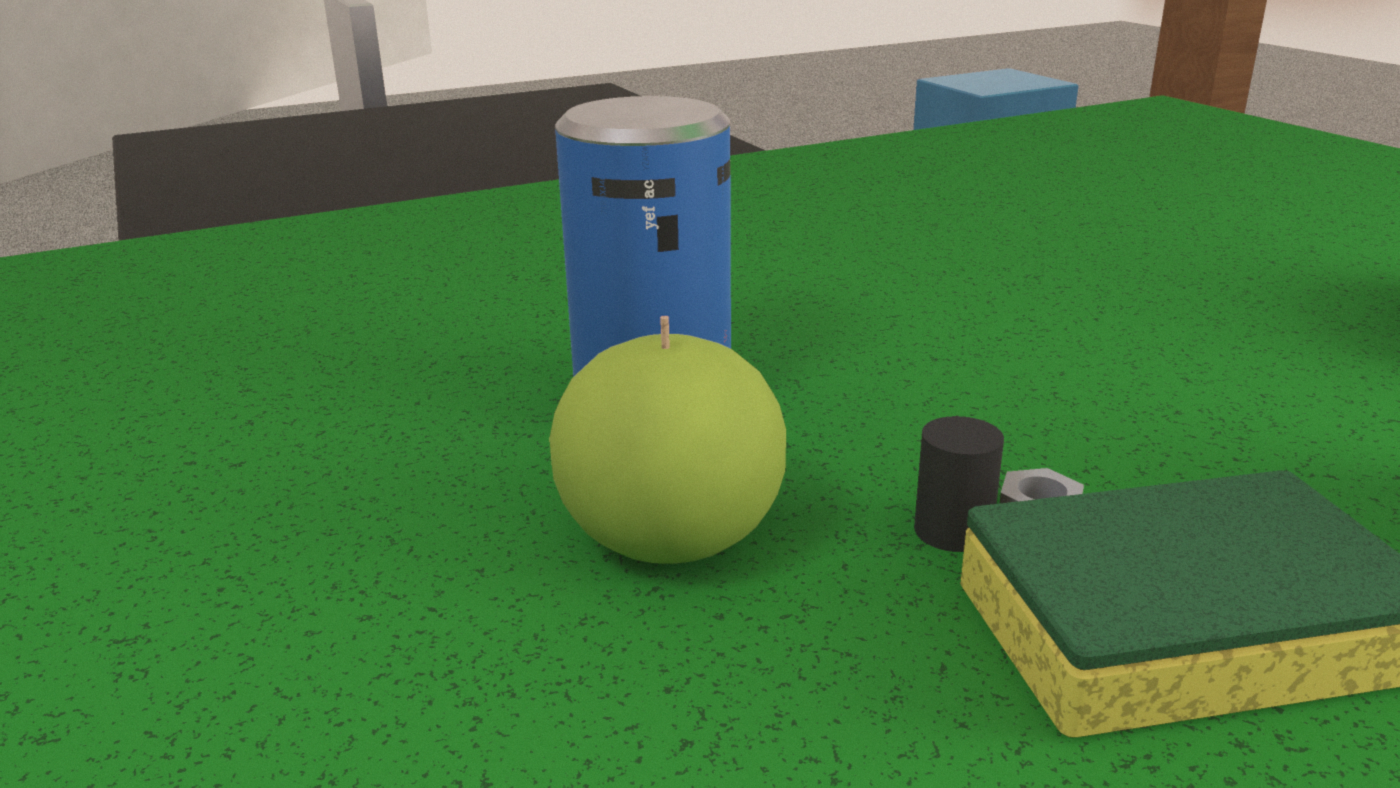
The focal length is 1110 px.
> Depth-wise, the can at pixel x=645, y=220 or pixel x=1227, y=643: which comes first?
Pixel x=1227, y=643
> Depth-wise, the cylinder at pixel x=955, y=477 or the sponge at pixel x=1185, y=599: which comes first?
The sponge
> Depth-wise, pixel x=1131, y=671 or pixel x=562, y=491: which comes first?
Pixel x=1131, y=671
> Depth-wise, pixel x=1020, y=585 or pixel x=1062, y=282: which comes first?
Pixel x=1020, y=585
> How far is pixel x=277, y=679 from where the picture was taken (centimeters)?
31.7 cm
